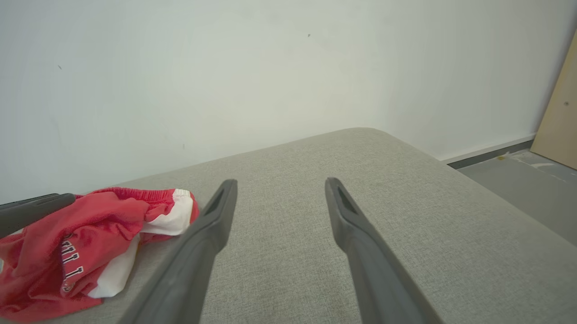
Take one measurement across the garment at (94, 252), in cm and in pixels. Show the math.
Physical size ~ 9.7 cm
Edge pixels: (68, 205), (117, 293)
Apparent size = sqrt((117 - 68)**2 + (293 - 205)**2) = 101 px
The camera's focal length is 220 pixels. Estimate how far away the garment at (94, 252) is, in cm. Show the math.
Distance from the camera = focal length * physical size / apparent size = 220 * 9.7 / 101 = 21.1 cm
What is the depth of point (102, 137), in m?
0.557
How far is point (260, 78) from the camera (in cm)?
56.3
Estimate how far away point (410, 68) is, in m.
0.615
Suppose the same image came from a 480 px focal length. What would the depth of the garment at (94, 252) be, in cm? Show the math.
Distance from the camera = focal length * physical size / apparent size = 480 * 9.7 / 101 = 46.1 cm
